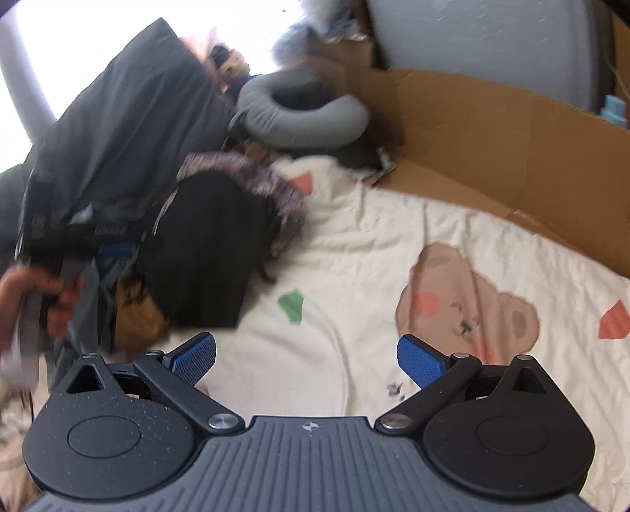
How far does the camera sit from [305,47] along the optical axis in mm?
560

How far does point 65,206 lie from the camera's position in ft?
1.567

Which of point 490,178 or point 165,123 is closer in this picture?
point 490,178

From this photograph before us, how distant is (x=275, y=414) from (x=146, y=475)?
0.274 metres

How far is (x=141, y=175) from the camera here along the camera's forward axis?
0.548 m

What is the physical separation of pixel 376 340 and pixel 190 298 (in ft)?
0.799

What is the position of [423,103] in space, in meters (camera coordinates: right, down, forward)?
(0.216, -0.317, 0.476)

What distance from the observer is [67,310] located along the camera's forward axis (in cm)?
22.2

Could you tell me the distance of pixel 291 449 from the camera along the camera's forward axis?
1.92 inches

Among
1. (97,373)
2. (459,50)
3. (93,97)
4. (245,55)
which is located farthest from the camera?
(245,55)

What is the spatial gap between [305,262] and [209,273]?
0.135 metres

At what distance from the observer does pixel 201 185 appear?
1.429ft

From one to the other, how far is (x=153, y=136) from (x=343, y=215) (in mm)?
441

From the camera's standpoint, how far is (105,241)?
24.8cm

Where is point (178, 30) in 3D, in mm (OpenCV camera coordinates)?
(-324, -581, 489)

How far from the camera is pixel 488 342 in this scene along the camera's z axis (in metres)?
0.270

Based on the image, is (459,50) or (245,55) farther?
(245,55)

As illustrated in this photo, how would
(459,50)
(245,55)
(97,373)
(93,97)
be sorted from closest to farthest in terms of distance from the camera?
(97,373)
(459,50)
(93,97)
(245,55)

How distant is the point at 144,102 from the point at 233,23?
327mm

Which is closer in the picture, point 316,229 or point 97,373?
point 97,373

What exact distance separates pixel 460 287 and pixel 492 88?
317 millimetres

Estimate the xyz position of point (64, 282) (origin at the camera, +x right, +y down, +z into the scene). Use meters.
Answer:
(-0.244, 0.013, 0.218)

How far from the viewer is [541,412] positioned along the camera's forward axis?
0.049m
